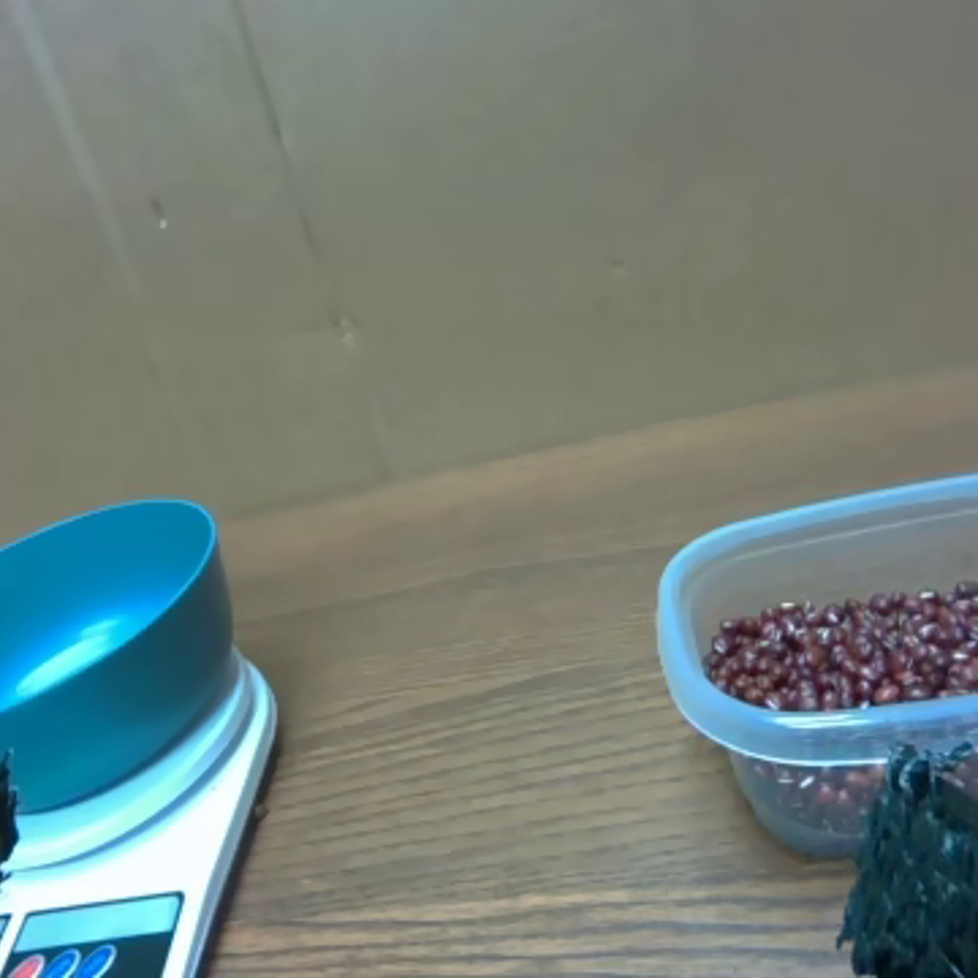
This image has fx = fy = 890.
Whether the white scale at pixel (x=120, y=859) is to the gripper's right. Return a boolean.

False

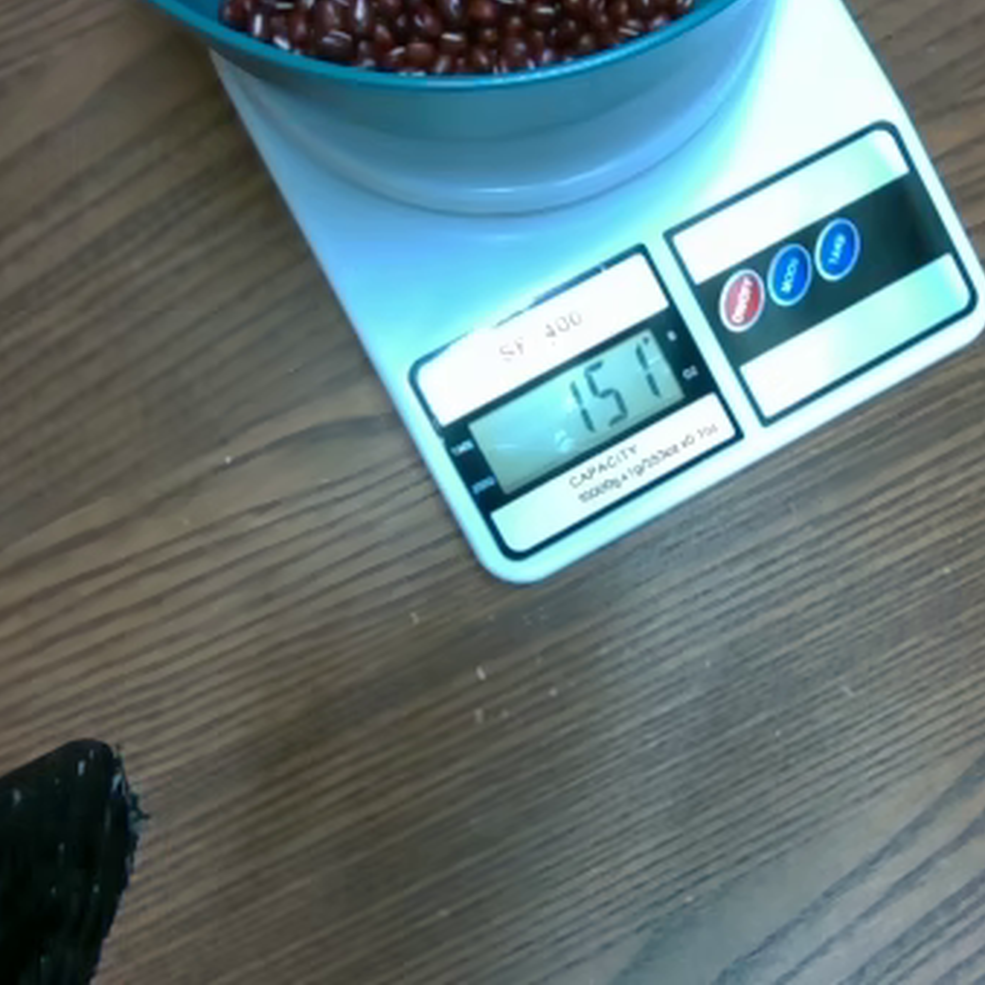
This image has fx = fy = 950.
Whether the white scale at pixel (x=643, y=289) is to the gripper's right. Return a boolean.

True

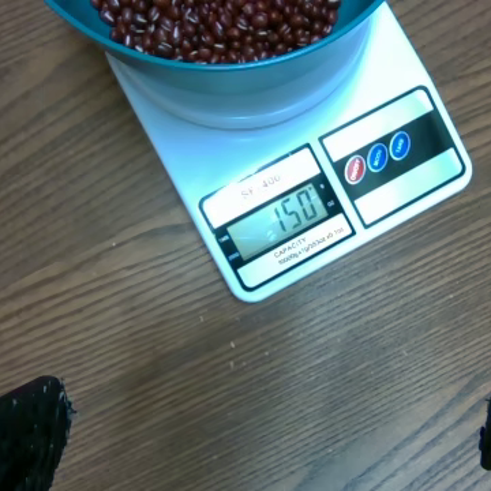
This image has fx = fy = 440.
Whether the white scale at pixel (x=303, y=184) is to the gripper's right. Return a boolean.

True

